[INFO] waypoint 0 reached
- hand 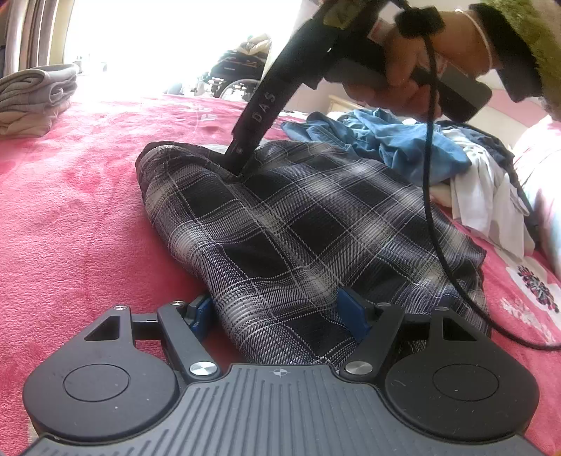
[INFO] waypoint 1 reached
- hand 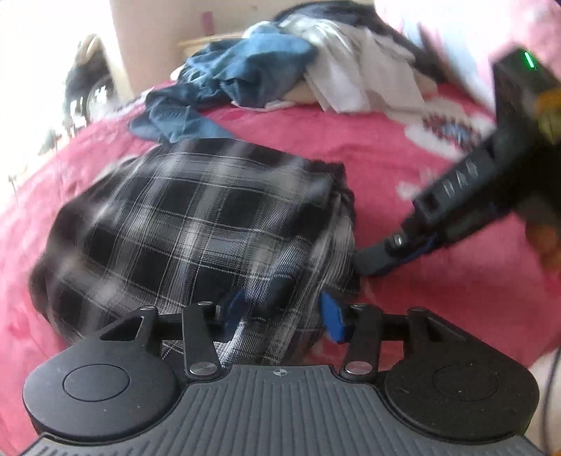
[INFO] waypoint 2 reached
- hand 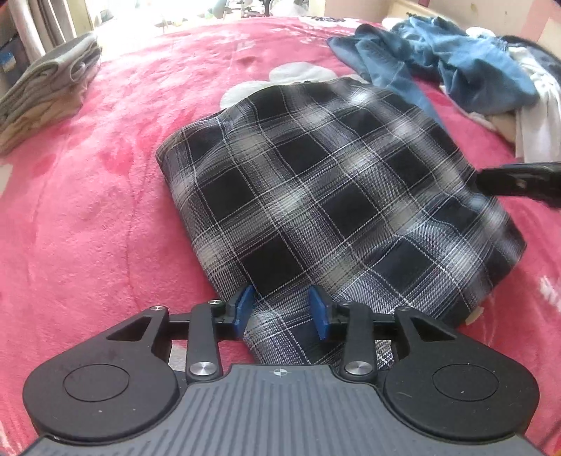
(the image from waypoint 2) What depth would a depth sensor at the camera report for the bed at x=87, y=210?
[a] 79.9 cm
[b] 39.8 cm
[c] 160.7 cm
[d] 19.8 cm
d
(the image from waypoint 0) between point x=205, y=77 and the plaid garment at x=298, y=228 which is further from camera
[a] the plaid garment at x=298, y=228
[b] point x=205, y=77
b
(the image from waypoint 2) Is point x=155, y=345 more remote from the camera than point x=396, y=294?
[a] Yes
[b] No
b
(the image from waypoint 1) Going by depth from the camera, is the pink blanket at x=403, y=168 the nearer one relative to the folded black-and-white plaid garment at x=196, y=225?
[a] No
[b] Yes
a
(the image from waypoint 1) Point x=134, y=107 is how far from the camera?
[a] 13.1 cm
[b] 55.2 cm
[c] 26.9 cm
b
